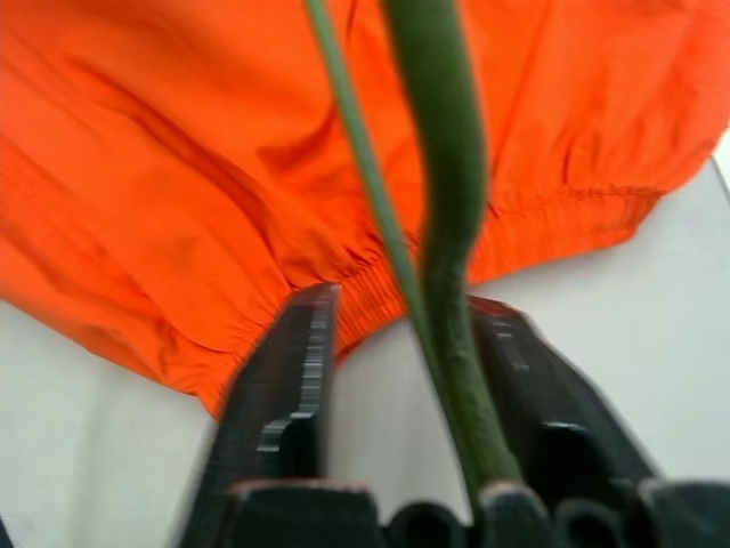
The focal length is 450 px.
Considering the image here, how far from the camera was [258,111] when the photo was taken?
176mm

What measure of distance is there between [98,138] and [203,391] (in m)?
0.10

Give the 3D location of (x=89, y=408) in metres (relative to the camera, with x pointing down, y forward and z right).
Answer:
(0.056, 0.185, -0.112)

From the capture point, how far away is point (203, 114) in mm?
174

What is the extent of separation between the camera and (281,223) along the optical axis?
6.70 inches

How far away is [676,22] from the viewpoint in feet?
0.64

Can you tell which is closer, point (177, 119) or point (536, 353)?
point (536, 353)

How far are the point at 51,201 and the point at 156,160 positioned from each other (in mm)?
40

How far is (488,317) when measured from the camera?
73 millimetres

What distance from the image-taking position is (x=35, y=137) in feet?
0.55

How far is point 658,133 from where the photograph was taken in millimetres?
189

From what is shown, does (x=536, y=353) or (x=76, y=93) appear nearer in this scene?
(x=536, y=353)

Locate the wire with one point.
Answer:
[451, 228]

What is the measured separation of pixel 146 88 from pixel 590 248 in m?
0.19

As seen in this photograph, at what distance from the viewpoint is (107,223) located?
0.16 meters

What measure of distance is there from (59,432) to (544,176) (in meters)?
0.23

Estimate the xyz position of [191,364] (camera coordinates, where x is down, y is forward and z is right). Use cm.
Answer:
(3.4, 16.6, -6.2)
